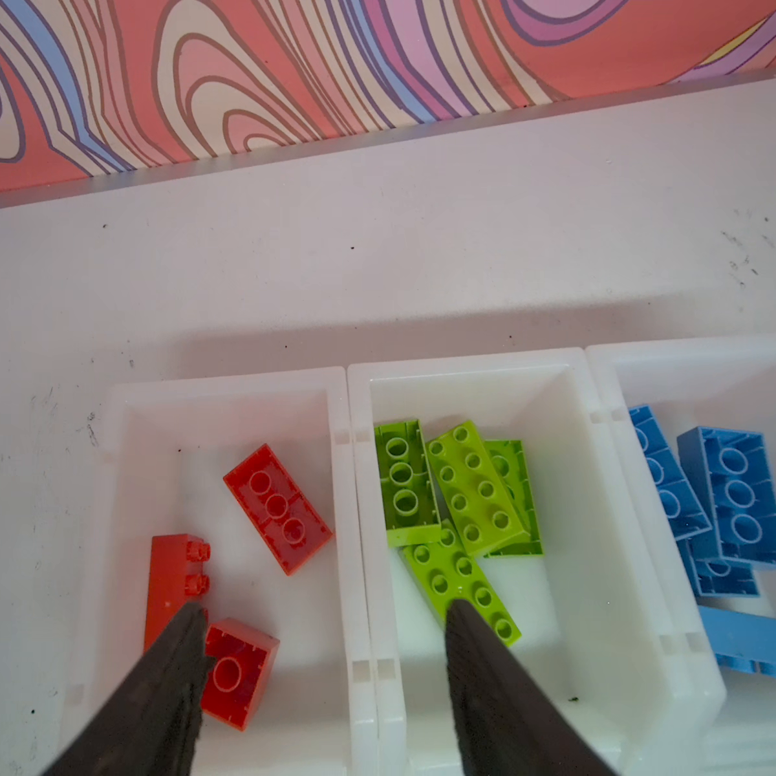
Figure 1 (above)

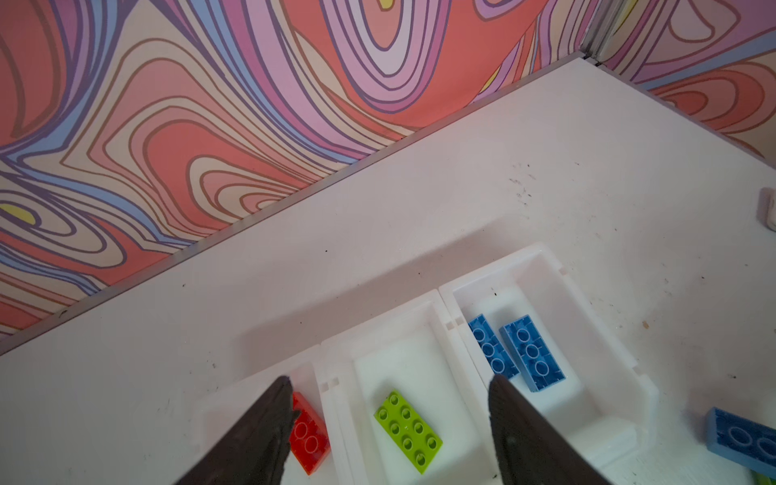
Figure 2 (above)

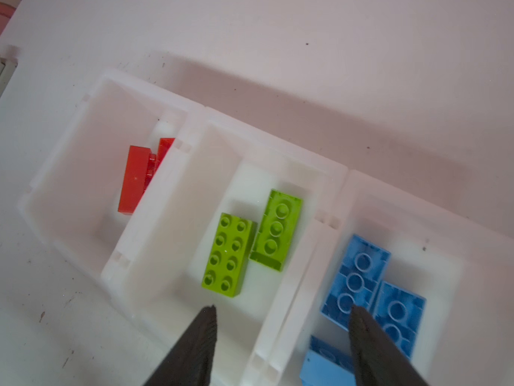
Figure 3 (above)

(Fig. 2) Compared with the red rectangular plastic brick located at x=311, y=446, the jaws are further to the right in the image.
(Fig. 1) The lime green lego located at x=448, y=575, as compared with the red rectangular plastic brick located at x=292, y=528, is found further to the right in the image.
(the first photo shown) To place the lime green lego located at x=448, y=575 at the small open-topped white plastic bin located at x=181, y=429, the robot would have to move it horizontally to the left in the image.
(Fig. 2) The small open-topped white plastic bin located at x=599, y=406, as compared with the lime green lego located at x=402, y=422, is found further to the right in the image.
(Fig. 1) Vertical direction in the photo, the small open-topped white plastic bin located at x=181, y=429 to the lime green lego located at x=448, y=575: down.
